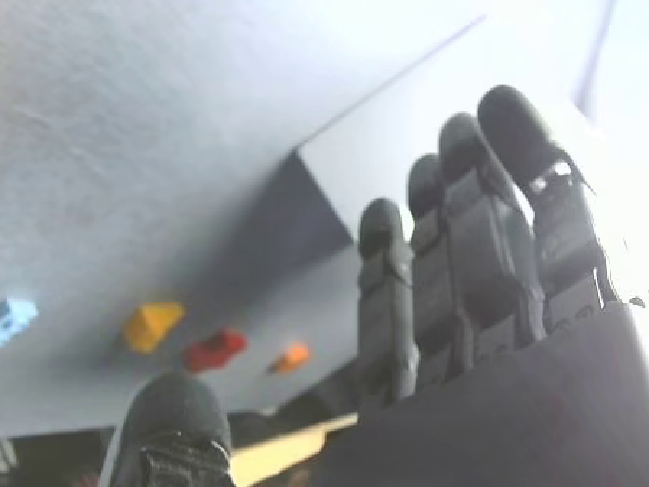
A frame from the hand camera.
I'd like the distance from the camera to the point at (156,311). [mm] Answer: The depth is 373 millimeters.
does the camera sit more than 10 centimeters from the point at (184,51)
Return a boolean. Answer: True
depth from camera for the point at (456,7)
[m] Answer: Approximately 0.272 meters.
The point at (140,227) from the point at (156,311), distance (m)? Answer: Around 0.097 meters, point to point.
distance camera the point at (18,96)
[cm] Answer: It's about 20.3 centimeters away.
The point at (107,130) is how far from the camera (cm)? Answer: Estimated at 23.4 centimeters.
